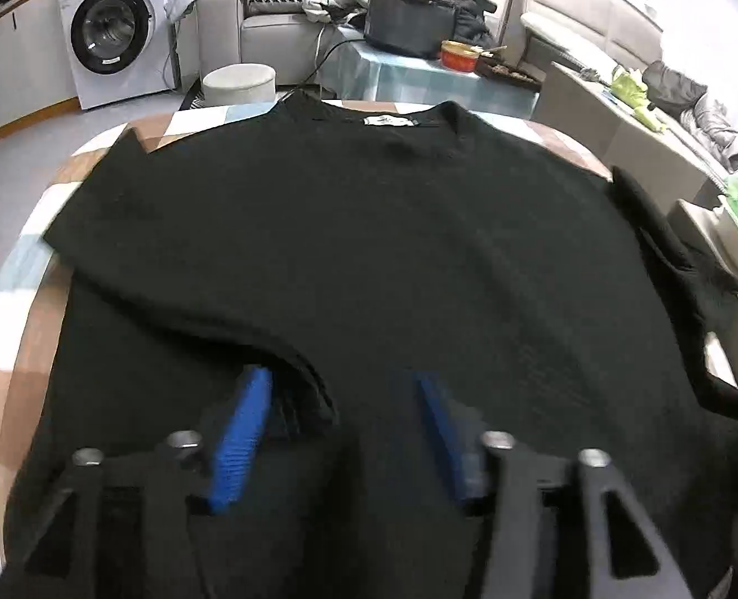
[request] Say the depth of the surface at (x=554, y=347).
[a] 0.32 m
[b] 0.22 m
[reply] b
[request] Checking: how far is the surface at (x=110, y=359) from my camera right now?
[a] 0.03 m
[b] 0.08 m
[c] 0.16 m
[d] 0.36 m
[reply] c
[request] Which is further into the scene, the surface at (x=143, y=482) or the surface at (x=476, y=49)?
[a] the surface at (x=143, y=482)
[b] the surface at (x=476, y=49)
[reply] b
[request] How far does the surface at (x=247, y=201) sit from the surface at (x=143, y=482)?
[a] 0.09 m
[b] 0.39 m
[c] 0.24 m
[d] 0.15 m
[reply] c
